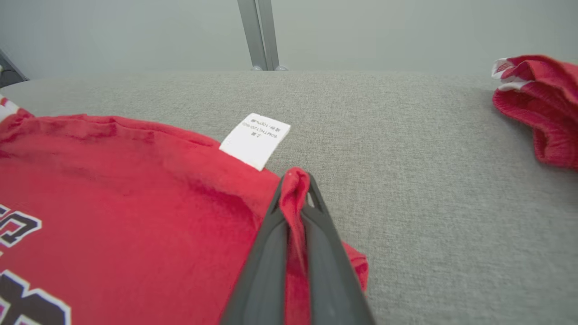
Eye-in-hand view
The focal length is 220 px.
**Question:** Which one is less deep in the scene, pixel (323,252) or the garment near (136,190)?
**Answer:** pixel (323,252)

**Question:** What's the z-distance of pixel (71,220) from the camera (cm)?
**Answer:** 14.6

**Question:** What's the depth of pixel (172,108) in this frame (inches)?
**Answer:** 9.6

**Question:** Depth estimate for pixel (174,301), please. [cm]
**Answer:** 11.4

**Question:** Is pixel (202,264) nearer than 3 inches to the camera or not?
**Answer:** no

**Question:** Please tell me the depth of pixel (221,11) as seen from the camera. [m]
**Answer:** 0.525

